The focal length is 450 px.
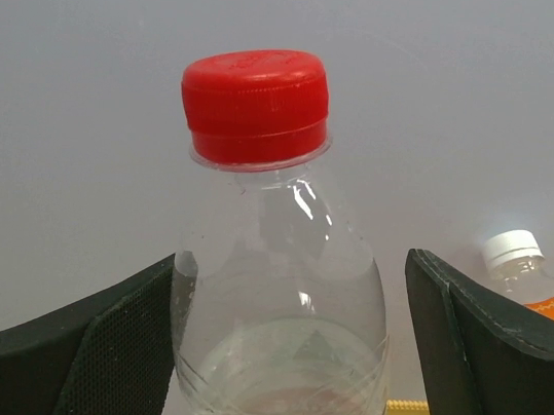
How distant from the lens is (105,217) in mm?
236

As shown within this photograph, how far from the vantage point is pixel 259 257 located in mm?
106

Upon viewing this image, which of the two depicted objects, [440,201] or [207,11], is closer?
[207,11]

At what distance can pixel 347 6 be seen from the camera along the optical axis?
19.8 centimetres

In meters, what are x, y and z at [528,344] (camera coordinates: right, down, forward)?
(0.041, 0.022, 0.069)

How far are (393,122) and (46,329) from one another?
17.7cm

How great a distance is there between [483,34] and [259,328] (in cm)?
17.8

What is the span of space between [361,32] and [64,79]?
0.449 ft

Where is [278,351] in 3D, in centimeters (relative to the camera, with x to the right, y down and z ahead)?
(0.0, 3.3, 10.2)

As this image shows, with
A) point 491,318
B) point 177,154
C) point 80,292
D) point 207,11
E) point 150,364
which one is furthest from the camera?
point 80,292

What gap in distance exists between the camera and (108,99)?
213 mm

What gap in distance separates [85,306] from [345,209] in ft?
0.523

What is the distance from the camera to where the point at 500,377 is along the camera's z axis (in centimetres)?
7.7

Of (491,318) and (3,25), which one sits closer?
(491,318)

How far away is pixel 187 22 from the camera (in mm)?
201

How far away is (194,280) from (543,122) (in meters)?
0.199

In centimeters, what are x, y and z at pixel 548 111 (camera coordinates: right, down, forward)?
(13.9, -4.9, 21.5)

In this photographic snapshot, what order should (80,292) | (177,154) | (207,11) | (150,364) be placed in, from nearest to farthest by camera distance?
(150,364) → (207,11) → (177,154) → (80,292)

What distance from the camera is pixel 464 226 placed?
244mm

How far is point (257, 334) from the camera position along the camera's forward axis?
103 mm

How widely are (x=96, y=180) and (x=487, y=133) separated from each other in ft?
0.652

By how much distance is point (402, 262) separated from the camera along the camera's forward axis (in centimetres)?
25.3

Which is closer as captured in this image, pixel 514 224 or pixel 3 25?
pixel 3 25
